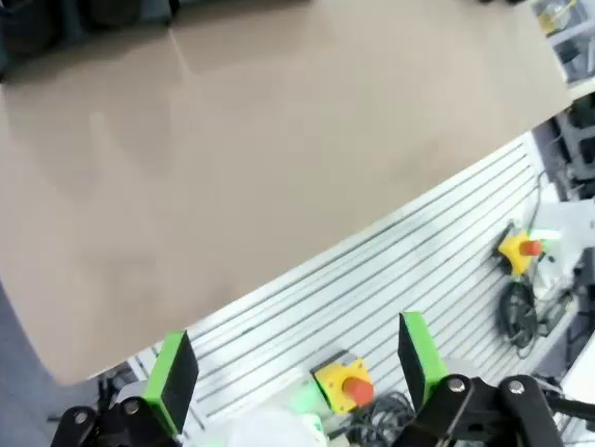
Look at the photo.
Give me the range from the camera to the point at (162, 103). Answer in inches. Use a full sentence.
From where the picture was taken, the point at (162, 103) is about 16.0in away.

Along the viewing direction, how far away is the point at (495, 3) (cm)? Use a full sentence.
Measured from the camera, the point at (495, 3) is 67.1cm away.

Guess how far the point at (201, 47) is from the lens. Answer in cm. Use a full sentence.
The point at (201, 47) is at a depth of 42.7cm.

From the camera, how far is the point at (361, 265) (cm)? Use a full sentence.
The estimated depth of the point at (361, 265) from the camera is 64.7cm.

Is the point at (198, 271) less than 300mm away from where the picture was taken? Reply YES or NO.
NO

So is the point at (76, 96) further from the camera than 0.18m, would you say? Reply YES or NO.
YES

